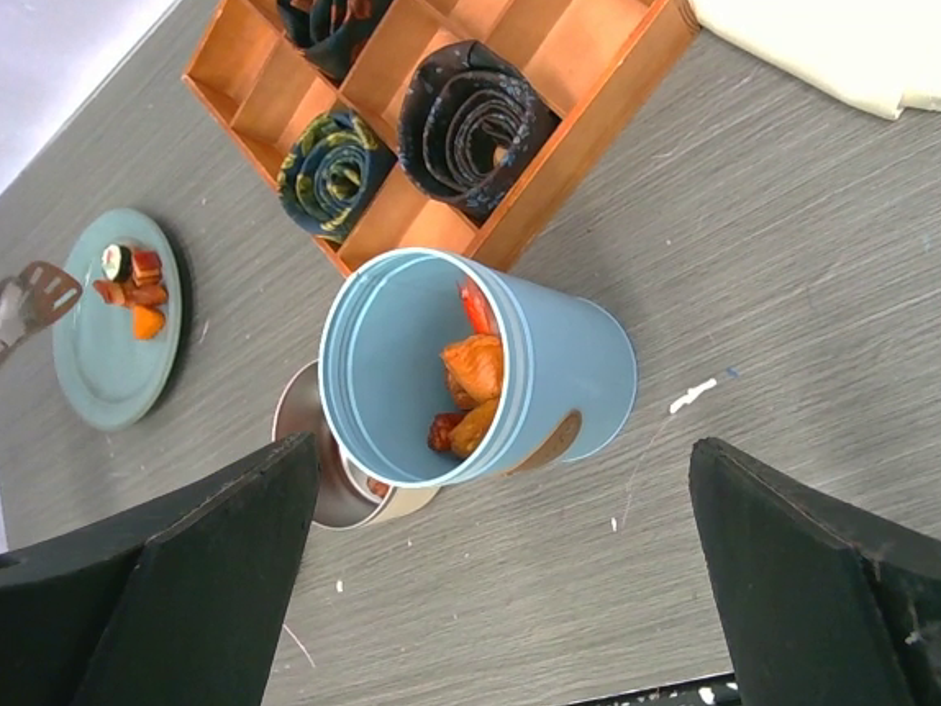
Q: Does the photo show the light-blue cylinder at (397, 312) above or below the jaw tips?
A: In the photo, the light-blue cylinder at (397, 312) is above the jaw tips.
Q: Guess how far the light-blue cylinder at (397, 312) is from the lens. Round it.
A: Approximately 13 in.
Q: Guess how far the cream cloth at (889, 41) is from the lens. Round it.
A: Approximately 12 in.
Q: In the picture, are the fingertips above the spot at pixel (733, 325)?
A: No.
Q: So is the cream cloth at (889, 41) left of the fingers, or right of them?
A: Going by the photo, right.
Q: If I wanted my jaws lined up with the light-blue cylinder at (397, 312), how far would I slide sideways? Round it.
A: 2 in to the left.
